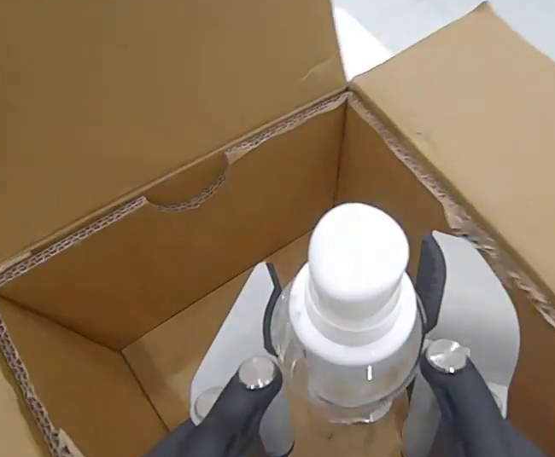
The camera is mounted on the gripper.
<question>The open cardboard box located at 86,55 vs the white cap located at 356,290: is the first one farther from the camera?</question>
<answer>Yes.</answer>
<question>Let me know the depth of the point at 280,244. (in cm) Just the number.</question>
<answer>38.0</answer>
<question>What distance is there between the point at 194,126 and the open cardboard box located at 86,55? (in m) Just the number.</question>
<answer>0.058</answer>
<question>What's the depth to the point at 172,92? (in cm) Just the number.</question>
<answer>21.6</answer>
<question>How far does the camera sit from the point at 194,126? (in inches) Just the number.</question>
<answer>9.1</answer>
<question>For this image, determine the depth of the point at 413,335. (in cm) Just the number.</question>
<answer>8.6</answer>
